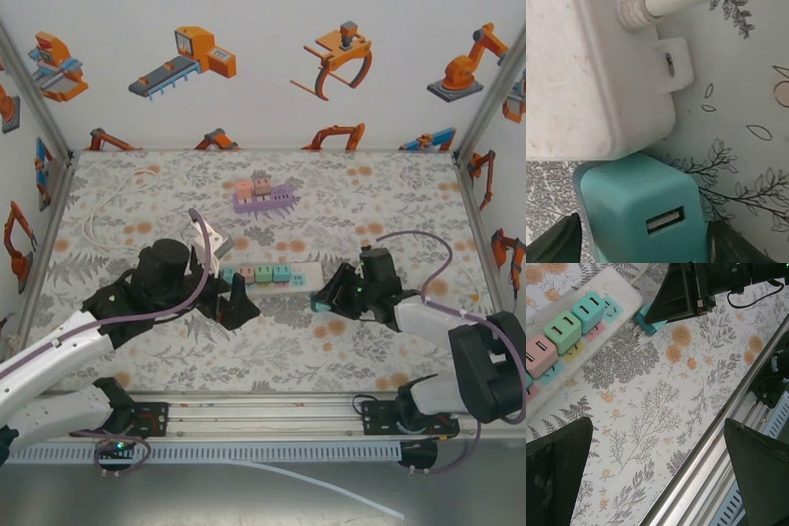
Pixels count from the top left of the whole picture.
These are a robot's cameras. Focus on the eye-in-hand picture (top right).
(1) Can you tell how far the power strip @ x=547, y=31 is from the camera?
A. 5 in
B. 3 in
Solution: A
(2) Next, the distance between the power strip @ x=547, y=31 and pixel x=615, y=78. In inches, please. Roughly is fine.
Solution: 1 in.
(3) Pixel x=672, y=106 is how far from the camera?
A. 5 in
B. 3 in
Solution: A
